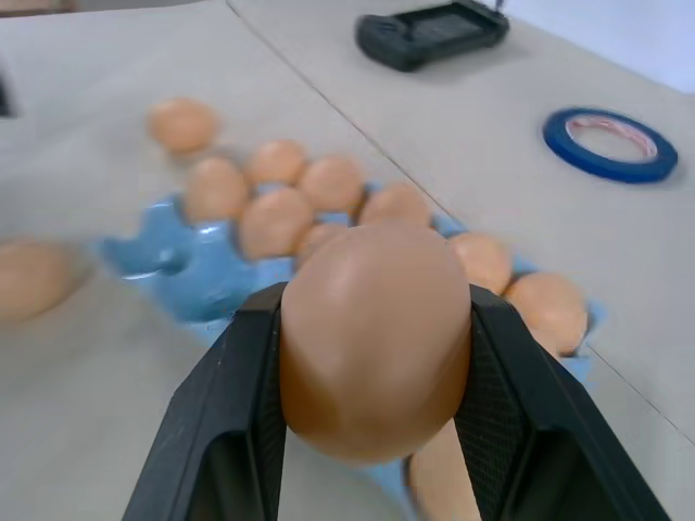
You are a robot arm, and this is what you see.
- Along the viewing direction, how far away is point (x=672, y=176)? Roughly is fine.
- 0.37 m
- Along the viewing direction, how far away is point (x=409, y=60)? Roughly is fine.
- 0.45 m
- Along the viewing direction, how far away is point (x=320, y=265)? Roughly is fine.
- 0.08 m
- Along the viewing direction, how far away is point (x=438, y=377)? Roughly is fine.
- 0.07 m
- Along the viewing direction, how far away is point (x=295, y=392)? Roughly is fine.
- 0.07 m
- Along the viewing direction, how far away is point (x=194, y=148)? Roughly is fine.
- 0.33 m
